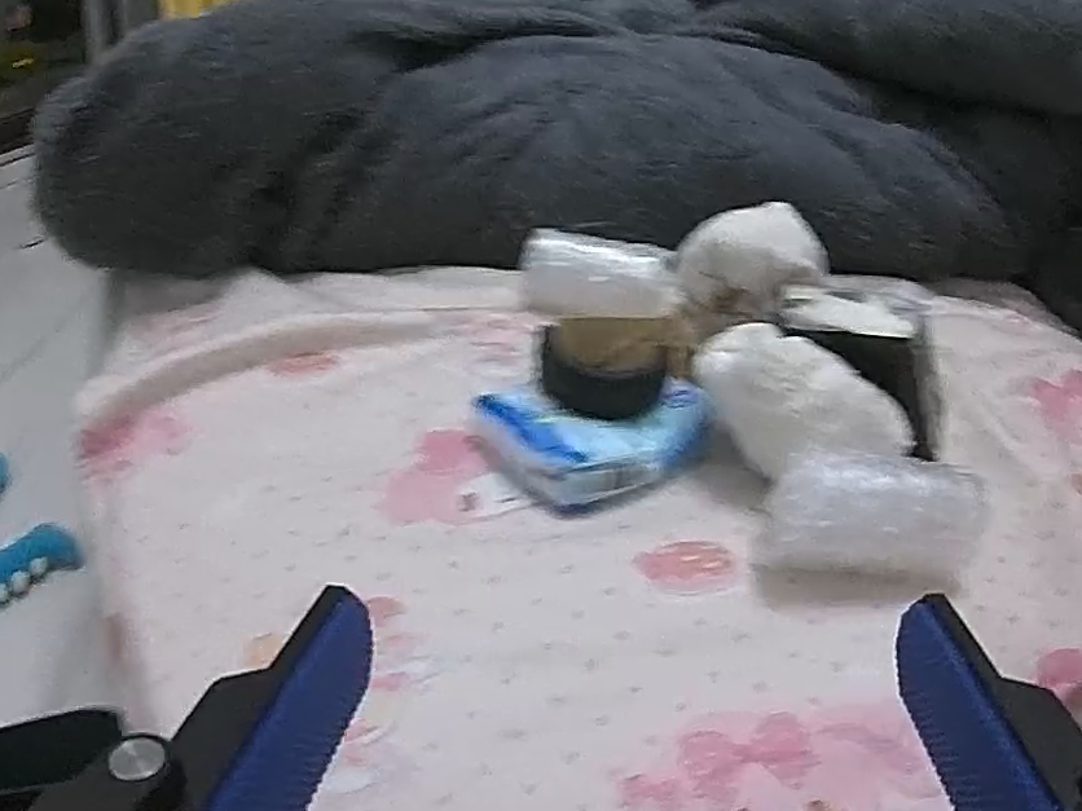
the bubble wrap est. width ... 1.4 in
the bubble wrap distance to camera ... 8.5 in
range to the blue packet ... 10.3 in
